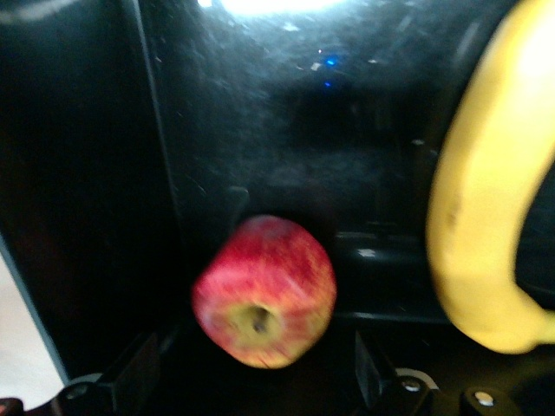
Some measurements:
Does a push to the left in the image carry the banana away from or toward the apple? Toward
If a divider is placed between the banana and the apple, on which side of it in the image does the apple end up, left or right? Left
